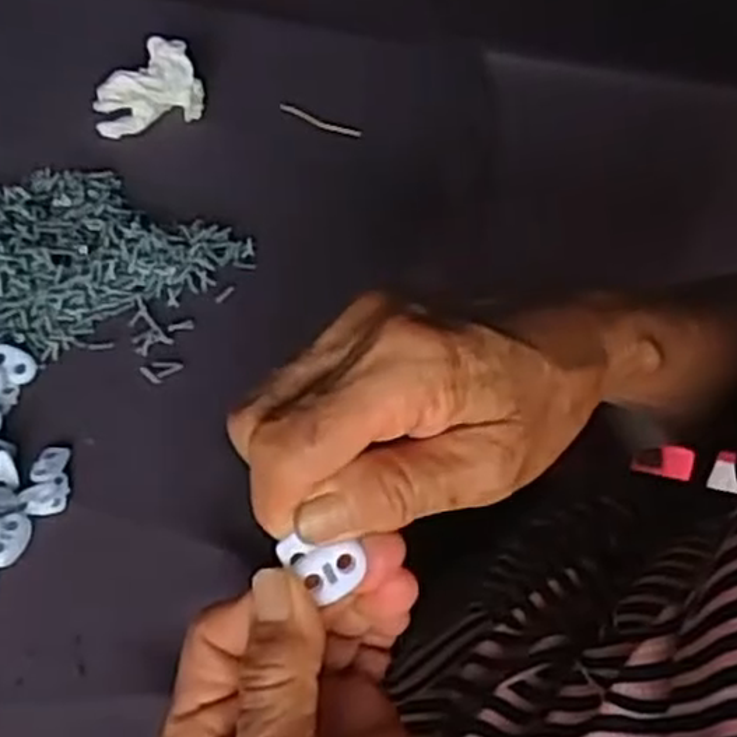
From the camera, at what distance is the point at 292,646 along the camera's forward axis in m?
0.251

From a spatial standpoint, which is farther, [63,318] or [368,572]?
[63,318]

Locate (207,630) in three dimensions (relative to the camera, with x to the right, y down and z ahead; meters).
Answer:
(-0.045, 0.073, 0.275)

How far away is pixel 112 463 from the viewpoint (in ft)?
1.368

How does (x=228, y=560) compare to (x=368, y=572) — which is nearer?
(x=368, y=572)

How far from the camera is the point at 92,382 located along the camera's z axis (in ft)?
1.461

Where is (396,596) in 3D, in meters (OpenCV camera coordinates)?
(0.008, 0.064, 0.273)

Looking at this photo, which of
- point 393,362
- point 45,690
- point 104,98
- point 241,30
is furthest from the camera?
point 241,30

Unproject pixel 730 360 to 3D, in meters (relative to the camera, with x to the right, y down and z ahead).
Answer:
(0.128, -0.003, 0.330)

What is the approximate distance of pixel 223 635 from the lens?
274 millimetres

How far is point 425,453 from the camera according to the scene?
257 mm

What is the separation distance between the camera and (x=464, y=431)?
0.839ft

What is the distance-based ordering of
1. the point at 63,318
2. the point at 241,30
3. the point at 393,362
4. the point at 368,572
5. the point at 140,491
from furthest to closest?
the point at 241,30
the point at 63,318
the point at 140,491
the point at 368,572
the point at 393,362

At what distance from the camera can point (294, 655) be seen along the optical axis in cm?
25.0

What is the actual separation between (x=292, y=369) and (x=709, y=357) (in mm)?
151

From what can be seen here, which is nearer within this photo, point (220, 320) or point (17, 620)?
point (17, 620)

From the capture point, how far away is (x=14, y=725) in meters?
0.348

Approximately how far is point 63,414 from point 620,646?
0.263m

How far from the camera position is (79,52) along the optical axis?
656mm

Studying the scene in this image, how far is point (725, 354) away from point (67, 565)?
10.36 inches

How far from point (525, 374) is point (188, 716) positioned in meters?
0.130

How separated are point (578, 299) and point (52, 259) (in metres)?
0.293

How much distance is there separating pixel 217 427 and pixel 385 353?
7.80 inches
